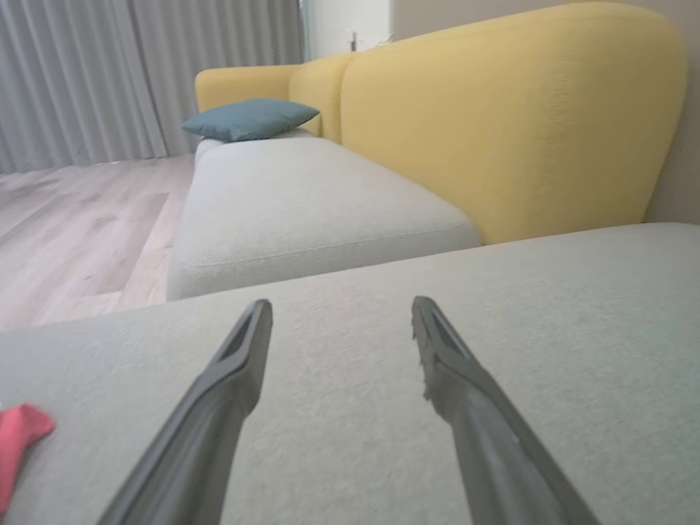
Query: Looking at this photo, is the pale wood floor at (x=18, y=232) or the padded yellow backrest at (x=514, y=117) farther from where the picture was taken?
Result: The pale wood floor.
Query: Work out how far the teal pillow at (x=250, y=118) is from the camera's viewpoint. (in cm)
Result: 154.9 cm.
Query: How much distance separates the camera from the spot at (x=619, y=324)? (in cm)
Result: 29.7 cm.
Query: Between the spot at (x=317, y=80) and the spot at (x=97, y=65), which is further from where the shot was taken?
Result: The spot at (x=97, y=65).
Query: distance camera the spot at (x=695, y=152)
(in cm)
Result: 62.5 cm.
Query: camera to the spot at (x=254, y=23) longer than camera to the spot at (x=620, y=174)? (yes/no)
Result: Yes.
